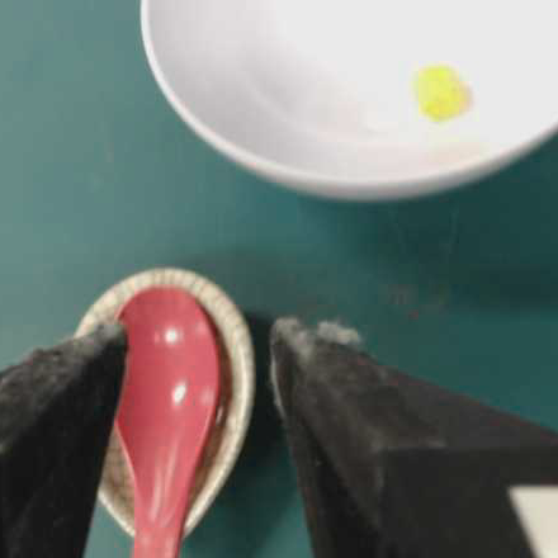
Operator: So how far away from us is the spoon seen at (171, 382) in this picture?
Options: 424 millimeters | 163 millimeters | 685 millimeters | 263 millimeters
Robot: 263 millimeters
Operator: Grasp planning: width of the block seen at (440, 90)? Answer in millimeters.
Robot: 17 millimeters.
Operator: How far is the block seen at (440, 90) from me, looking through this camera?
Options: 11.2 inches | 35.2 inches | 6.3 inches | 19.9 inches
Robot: 11.2 inches
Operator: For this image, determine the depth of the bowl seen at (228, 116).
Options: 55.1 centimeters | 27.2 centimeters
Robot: 27.2 centimeters
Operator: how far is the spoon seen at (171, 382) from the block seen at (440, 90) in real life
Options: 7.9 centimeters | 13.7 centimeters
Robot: 13.7 centimeters
